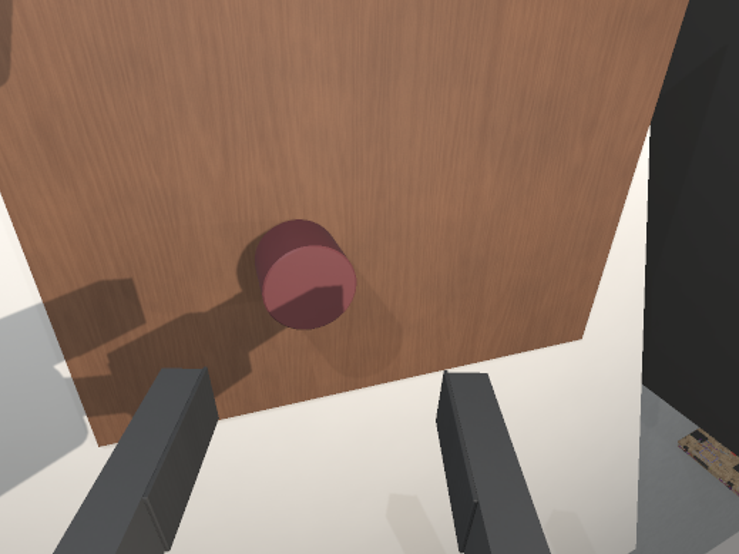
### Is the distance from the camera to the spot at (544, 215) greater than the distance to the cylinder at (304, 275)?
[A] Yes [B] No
A

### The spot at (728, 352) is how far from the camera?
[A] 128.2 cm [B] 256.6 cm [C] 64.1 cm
C

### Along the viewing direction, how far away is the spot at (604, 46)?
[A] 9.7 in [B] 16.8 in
A

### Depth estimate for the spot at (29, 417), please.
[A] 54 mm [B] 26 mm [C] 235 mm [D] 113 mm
C

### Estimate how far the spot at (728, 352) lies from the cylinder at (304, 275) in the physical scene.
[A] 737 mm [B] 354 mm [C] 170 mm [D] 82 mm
A

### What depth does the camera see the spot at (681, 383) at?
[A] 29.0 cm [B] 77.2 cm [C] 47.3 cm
B

